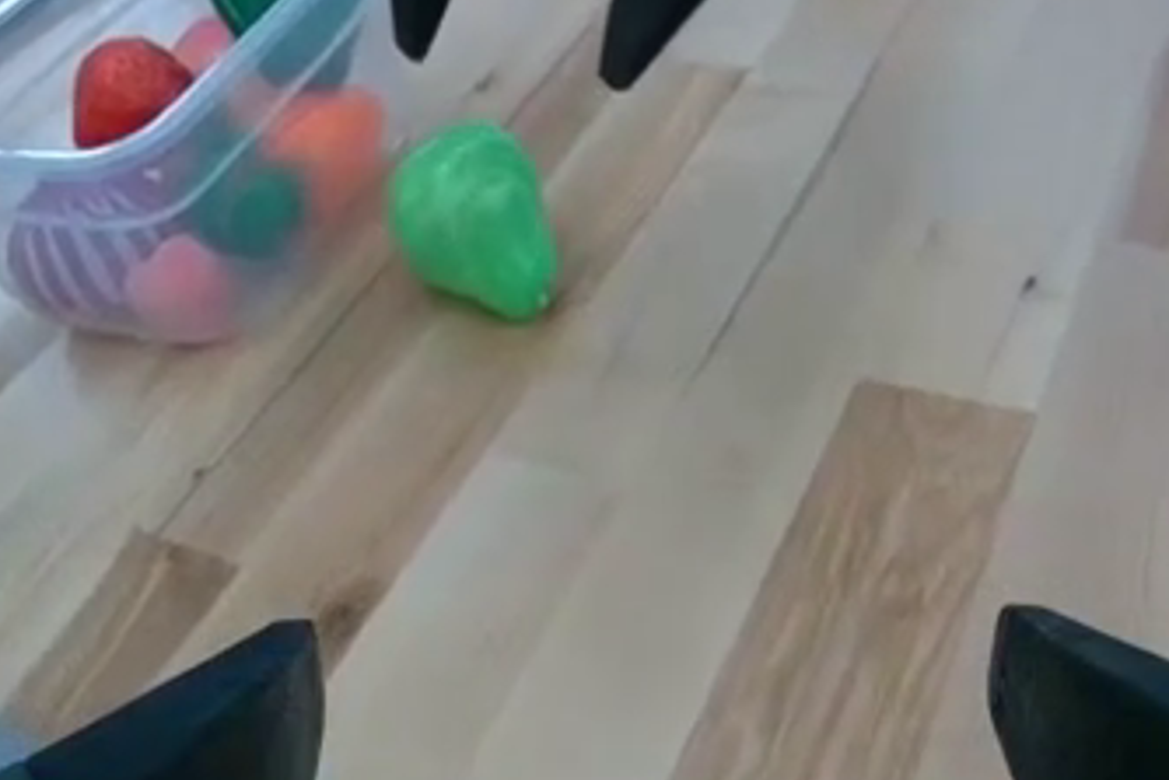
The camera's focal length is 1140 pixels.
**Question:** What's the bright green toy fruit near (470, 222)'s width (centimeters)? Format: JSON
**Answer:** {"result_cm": 4.6}

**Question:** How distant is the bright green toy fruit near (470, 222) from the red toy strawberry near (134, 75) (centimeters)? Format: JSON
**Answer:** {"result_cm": 13.8}

